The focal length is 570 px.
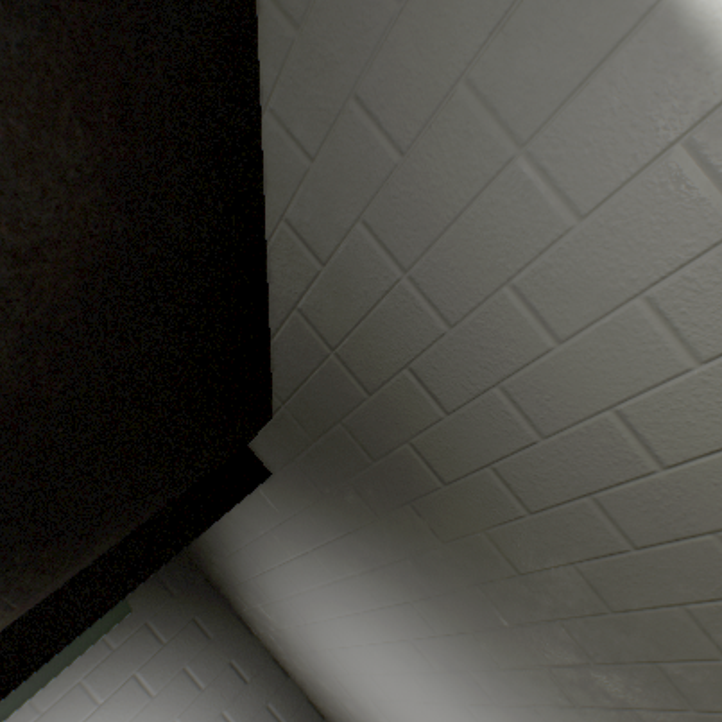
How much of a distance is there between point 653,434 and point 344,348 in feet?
2.67

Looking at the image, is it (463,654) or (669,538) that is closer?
(669,538)

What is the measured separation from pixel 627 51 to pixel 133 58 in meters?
0.85

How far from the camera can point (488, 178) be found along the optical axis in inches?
42.8

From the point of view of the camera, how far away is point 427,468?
1627 mm

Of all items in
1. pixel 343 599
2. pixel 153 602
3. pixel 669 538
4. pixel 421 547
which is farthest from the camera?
pixel 153 602

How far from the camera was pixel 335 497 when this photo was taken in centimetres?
204

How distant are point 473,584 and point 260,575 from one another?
1487 mm

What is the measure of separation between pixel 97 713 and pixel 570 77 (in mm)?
3491

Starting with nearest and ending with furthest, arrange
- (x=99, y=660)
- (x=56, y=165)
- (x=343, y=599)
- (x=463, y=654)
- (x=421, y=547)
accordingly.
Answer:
(x=56, y=165) → (x=421, y=547) → (x=463, y=654) → (x=343, y=599) → (x=99, y=660)

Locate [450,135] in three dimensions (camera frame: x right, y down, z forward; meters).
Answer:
(0.17, -0.43, 1.10)

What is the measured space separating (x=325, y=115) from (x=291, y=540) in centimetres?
178

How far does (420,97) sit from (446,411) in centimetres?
73

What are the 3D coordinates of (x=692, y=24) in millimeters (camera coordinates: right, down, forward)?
(459, -462, 787)

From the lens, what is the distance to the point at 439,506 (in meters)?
1.68

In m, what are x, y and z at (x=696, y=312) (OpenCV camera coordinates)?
(0.58, -0.08, 0.96)

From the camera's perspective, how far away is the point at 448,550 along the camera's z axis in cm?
176

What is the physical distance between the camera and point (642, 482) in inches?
46.7

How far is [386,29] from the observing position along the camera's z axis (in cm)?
108

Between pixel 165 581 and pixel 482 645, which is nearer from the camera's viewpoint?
pixel 482 645

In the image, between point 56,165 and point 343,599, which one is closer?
point 56,165

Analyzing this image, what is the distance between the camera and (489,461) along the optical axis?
1450 mm

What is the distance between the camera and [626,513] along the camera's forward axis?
4.10ft
